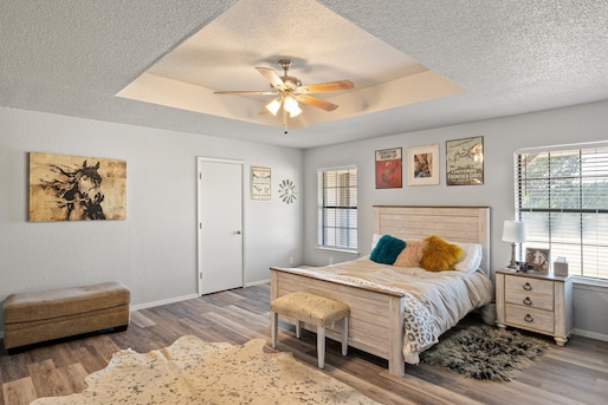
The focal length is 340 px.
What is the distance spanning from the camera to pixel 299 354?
3.20m

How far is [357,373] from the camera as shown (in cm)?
287

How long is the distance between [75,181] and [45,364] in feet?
6.59

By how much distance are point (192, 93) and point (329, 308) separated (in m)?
2.74

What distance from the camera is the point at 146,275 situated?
14.9 feet

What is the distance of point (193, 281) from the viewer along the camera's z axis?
5029 millimetres

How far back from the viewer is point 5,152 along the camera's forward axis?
11.5 feet

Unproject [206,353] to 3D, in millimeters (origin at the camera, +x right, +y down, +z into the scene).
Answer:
(-915, 1412, 3182)

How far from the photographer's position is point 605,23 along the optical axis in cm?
206

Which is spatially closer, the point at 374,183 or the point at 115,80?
the point at 115,80

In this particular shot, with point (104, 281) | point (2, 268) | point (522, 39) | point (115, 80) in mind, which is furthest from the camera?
point (104, 281)

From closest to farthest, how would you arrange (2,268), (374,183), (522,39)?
1. (522,39)
2. (2,268)
3. (374,183)

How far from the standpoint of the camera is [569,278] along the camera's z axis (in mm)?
3668

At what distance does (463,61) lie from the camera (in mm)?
2602

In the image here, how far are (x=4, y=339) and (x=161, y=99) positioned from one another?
2841 mm

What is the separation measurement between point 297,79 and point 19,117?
3.04 metres

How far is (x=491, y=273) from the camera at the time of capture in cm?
436

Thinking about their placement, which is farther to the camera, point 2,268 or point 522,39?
point 2,268

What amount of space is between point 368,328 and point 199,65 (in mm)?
2893

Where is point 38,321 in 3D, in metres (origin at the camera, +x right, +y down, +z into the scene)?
(-2.56, 1.15, 3.20)

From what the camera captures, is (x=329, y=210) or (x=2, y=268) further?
(x=329, y=210)

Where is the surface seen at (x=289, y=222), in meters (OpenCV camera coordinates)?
(-0.29, 0.38, 6.44)

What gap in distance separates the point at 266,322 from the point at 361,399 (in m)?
1.76
